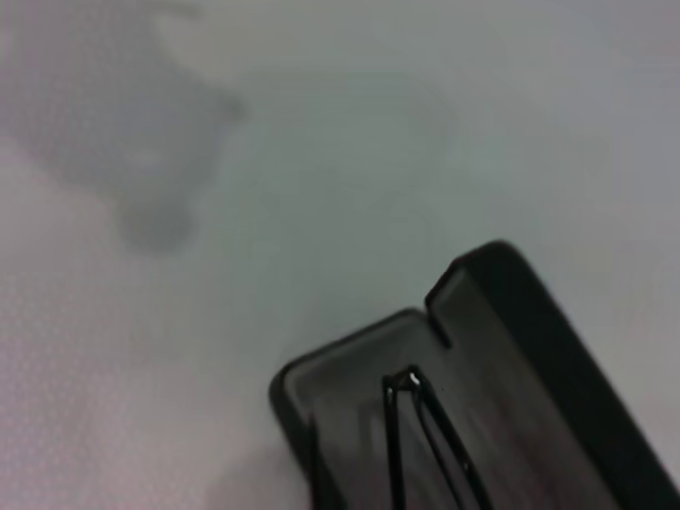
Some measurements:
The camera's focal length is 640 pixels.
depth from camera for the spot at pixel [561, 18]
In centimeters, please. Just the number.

28.6

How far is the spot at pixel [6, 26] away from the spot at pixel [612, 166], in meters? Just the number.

0.223

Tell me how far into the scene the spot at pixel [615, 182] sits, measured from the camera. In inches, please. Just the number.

10.3

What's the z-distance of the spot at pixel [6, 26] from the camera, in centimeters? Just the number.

19.1

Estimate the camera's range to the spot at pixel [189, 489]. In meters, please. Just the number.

0.166

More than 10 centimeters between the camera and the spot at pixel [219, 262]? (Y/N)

Y

